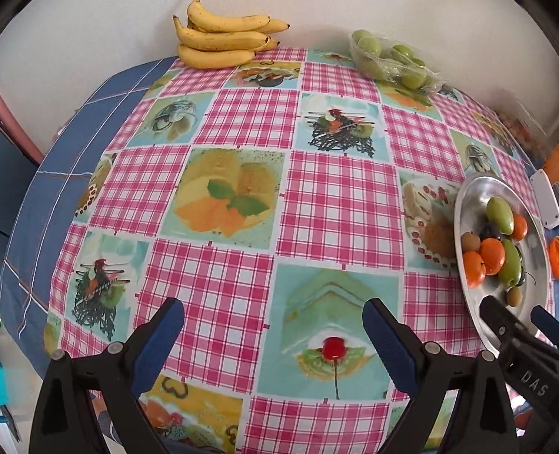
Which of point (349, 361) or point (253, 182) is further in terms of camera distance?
point (253, 182)

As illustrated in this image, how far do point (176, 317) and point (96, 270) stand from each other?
187 millimetres

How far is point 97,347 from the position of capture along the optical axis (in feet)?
0.520

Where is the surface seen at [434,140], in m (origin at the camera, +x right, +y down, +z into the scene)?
(0.228, -0.130, 0.260)

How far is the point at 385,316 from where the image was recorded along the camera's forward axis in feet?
0.285

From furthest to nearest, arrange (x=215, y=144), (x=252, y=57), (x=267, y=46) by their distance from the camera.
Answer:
(x=267, y=46), (x=252, y=57), (x=215, y=144)

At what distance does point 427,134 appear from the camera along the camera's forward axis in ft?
0.867

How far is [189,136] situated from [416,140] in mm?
307

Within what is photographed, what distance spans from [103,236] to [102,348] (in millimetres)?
130

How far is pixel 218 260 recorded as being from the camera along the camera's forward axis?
19.9cm

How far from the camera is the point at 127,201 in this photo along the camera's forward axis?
23.0 centimetres

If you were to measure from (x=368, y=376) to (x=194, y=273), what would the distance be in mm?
180

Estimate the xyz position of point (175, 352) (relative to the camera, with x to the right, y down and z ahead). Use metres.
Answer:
(-0.091, 0.110, 0.164)

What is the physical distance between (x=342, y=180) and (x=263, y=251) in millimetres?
111

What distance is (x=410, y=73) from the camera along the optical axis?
276 millimetres

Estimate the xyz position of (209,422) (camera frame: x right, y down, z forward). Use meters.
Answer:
(-0.059, 0.169, 0.135)

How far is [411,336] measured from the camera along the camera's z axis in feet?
0.236

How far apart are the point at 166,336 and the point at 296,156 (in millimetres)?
218

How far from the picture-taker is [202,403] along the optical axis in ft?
0.472

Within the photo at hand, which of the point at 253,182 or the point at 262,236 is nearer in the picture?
the point at 262,236

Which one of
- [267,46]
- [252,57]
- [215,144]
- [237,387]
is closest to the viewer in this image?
[237,387]

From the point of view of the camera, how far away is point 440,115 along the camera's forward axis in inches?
11.17

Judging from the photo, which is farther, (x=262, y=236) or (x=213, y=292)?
(x=262, y=236)
